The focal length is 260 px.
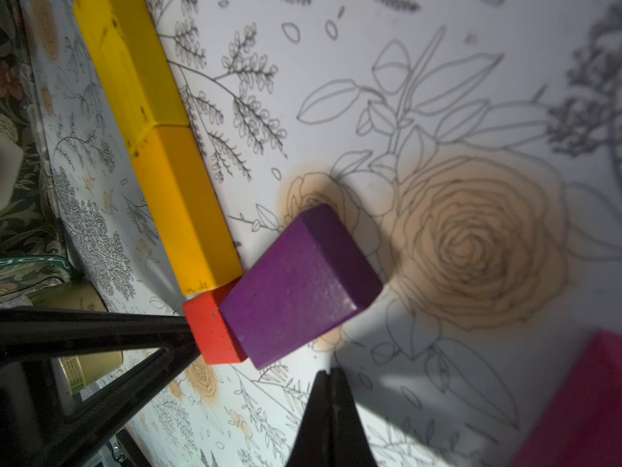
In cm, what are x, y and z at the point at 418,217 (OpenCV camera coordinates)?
(2.8, -0.4, 6.6)

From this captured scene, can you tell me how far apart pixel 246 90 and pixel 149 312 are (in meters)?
0.175

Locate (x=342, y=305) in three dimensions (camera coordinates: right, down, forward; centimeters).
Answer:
(0.8, 1.7, 6.8)

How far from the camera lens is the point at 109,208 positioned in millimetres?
192

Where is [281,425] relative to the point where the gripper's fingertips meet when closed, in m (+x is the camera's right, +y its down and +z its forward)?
(-0.021, 0.038, 0.036)

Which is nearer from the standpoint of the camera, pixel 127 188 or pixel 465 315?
pixel 465 315

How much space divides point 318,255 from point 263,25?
0.218 ft

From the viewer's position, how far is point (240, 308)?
0.094 metres

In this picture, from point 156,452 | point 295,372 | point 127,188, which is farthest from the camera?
point 156,452

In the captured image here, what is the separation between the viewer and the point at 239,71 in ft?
0.295

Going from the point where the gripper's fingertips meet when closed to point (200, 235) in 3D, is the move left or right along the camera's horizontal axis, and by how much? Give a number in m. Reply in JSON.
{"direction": "left", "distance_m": 0.049}

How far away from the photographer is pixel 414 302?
0.072 m

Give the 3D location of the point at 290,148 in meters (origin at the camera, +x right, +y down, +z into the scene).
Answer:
(-0.006, -0.025, 0.085)

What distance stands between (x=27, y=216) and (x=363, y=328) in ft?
1.077

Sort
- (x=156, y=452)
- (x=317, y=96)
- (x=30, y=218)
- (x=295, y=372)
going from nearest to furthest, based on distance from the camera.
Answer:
(x=317, y=96) → (x=295, y=372) → (x=30, y=218) → (x=156, y=452)

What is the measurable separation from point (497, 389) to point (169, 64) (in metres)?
0.153

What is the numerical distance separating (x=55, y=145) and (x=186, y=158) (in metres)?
0.206

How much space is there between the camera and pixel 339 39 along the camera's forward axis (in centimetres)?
6.7

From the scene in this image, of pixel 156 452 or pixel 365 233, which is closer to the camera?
pixel 365 233

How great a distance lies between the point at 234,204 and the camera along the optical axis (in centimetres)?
10.9

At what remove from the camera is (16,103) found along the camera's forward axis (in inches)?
8.47

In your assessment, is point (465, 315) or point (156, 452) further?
point (156, 452)

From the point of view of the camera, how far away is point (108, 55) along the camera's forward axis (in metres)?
0.106

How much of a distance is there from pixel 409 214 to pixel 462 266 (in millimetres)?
17

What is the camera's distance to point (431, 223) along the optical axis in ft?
0.210

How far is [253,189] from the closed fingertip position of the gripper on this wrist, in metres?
0.072

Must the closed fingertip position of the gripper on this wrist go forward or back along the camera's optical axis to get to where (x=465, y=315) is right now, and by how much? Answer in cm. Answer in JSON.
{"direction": "back", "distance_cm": 3.0}
